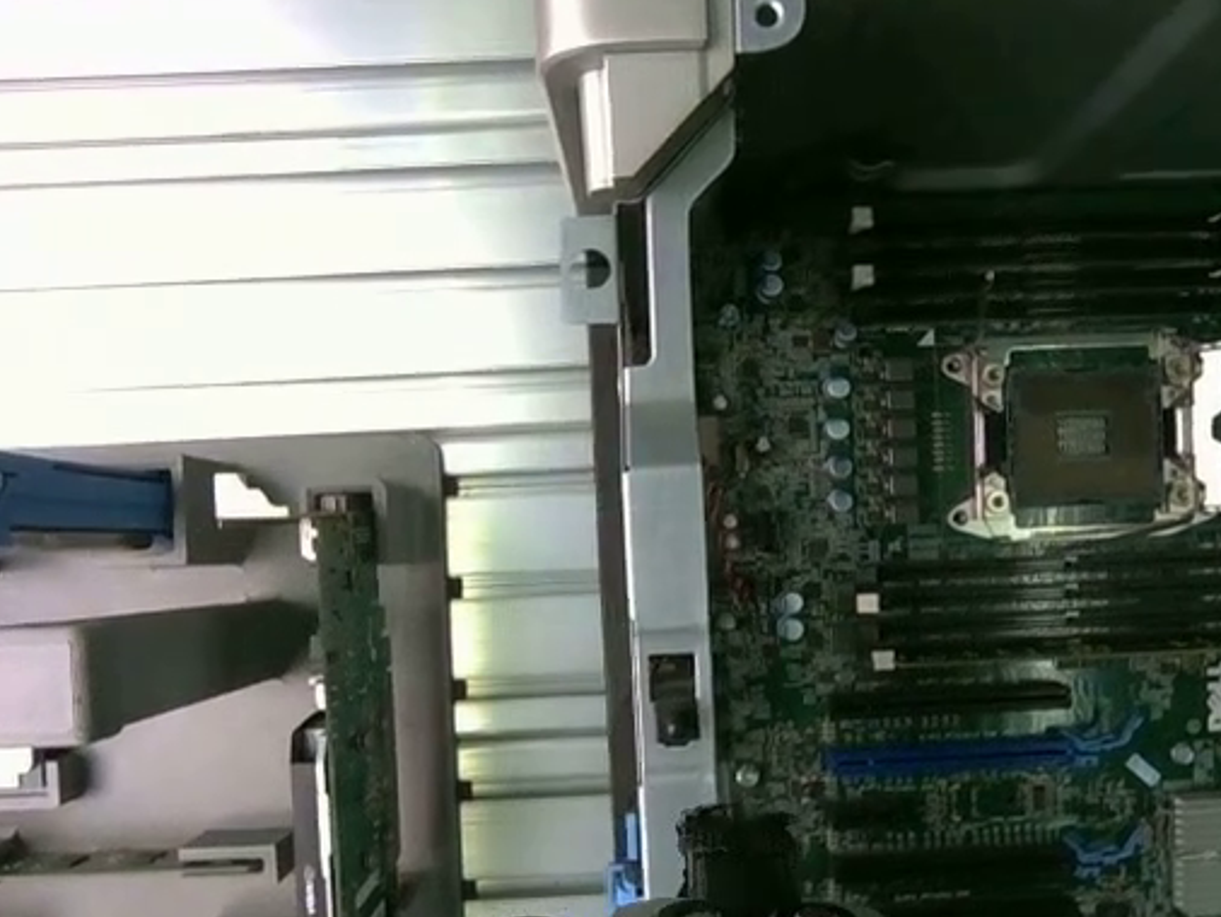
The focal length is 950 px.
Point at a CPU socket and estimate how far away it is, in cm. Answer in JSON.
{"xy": [1079, 416], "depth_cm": 35.0}
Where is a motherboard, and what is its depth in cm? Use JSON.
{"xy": [1075, 474], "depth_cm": 35.0}
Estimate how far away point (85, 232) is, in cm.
36.5
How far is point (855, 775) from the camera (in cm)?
35.1
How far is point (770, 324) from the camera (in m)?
0.348
